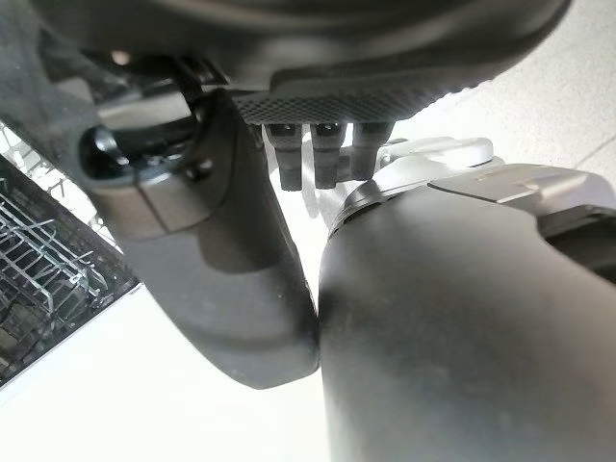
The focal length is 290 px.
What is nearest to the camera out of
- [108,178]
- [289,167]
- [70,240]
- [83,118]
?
[108,178]

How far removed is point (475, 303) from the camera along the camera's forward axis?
0.058m

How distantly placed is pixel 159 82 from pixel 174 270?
32mm

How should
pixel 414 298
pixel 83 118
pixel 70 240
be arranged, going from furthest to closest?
pixel 70 240, pixel 83 118, pixel 414 298

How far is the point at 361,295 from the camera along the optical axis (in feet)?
0.254

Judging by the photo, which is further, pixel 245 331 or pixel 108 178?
pixel 245 331

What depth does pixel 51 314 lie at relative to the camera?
47.7 cm

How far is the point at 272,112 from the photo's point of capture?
0.237 feet

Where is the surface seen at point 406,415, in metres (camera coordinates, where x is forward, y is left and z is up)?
(0.053, -0.018, -0.032)

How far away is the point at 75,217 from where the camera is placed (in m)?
0.500

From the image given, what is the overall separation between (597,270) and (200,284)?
77mm

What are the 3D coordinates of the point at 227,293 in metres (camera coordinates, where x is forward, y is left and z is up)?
(0.061, 0.017, -0.011)

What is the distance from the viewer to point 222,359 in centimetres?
7.5

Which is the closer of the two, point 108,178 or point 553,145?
point 108,178

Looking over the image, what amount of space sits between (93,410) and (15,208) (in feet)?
1.272

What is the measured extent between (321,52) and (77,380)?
42.1cm

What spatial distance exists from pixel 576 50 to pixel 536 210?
2.855 ft

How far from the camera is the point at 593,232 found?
6.0cm

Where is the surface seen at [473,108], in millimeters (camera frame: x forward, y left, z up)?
(670, -380, 304)

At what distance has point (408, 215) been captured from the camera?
0.093 metres

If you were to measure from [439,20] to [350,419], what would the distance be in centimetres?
7.4

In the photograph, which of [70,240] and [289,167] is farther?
[70,240]

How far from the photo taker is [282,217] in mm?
67
